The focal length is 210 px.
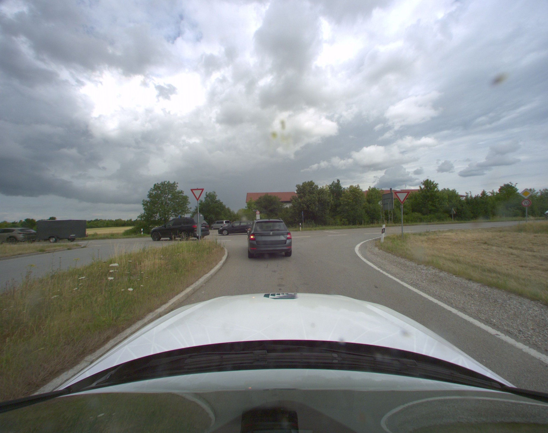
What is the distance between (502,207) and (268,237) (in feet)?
179

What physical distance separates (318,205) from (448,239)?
24.4 meters

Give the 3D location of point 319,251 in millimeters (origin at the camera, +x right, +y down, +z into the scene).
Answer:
(1839, 1545, 8959)

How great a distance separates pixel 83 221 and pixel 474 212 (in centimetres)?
5963

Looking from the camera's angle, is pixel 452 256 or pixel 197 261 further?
pixel 452 256

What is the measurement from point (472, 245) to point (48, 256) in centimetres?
2013

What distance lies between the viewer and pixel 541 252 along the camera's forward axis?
295 inches

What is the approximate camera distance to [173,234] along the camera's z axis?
8.59 metres

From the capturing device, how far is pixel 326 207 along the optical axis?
35.7 metres

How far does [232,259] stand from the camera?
7.53m

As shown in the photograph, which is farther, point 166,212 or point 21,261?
point 166,212

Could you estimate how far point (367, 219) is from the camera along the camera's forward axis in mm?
35582

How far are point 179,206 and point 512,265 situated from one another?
117ft

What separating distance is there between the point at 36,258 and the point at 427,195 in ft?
162

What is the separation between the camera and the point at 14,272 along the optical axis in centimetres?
675

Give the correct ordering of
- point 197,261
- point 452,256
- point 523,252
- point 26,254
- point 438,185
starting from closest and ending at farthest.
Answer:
point 197,261 → point 452,256 → point 523,252 → point 26,254 → point 438,185

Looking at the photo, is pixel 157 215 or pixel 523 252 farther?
pixel 157 215

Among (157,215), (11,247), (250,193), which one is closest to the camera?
(11,247)

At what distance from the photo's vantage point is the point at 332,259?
280 inches

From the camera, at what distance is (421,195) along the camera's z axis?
41.1 m

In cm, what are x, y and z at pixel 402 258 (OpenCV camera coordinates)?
(426, 145, 703)

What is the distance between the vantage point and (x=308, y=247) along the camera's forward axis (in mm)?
9892

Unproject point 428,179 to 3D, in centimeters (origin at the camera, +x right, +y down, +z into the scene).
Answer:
(2879, -672, 3916)
